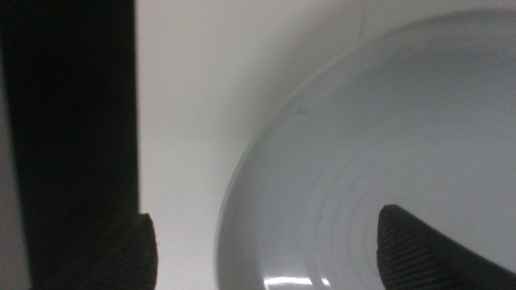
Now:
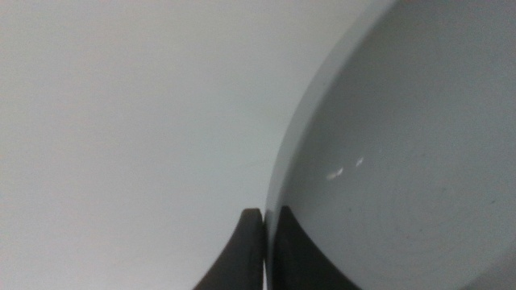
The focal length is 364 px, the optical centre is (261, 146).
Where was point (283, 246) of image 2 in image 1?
on the gripper
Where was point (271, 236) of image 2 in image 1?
on the gripper
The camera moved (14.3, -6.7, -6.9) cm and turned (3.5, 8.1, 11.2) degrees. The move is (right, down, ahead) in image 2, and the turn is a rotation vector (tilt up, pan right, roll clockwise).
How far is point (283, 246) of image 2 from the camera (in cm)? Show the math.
Match in image 1: it moves with the camera, so can't triangulate
Depth by eye ~ 9.2 cm
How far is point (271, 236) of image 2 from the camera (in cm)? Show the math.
Match in image 1: it moves with the camera, so can't triangulate
Depth by eye ~ 11.1 cm
